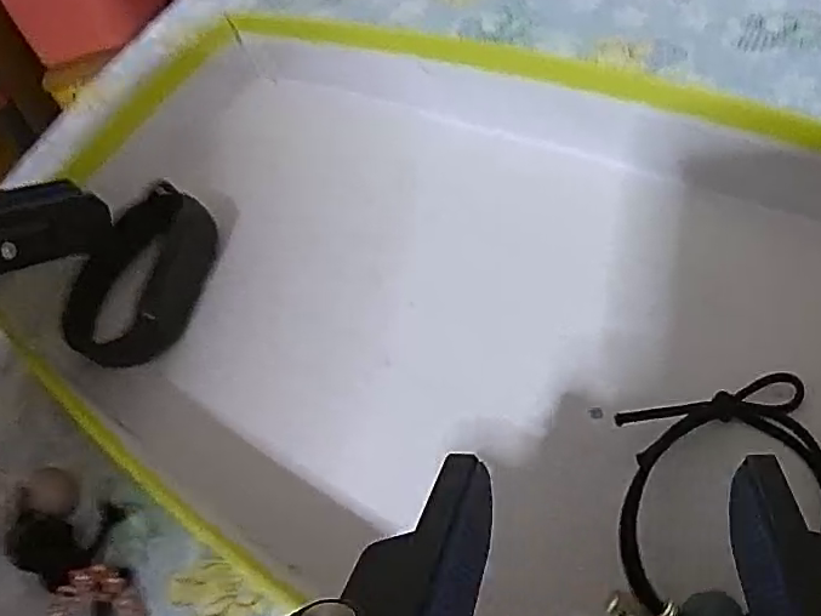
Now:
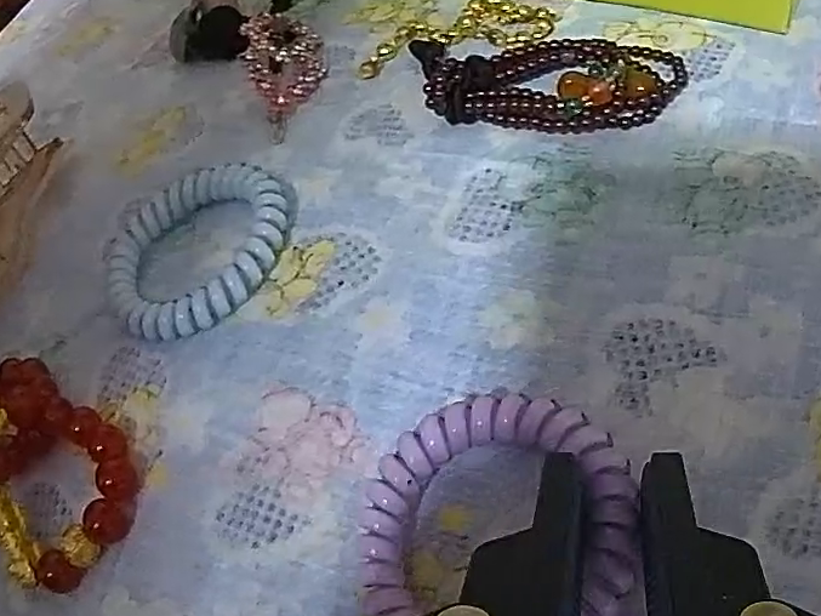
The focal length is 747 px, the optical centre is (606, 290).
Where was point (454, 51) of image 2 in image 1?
out of view
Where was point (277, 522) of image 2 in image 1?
out of view
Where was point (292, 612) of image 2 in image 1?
out of view
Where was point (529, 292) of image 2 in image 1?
out of view
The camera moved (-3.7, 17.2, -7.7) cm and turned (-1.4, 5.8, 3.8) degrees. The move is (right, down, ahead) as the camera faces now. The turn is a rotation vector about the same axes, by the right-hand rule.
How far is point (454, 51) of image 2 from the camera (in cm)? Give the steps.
Match in image 1: out of view, so can't triangulate
Depth ≈ 20.7 cm
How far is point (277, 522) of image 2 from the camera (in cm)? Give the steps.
Match in image 1: out of view, so can't triangulate
Depth ≈ 13.0 cm
